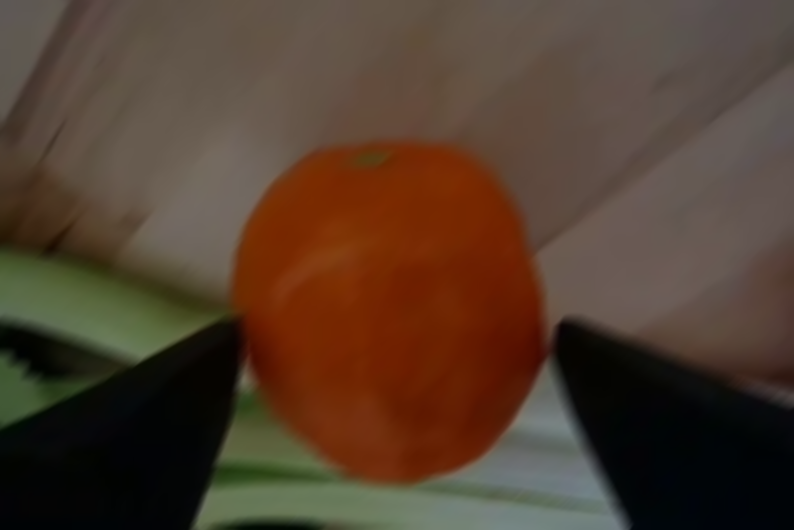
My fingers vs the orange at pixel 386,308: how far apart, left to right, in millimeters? Left by 5 millimeters.
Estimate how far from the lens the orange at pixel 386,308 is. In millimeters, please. 92 millimeters.
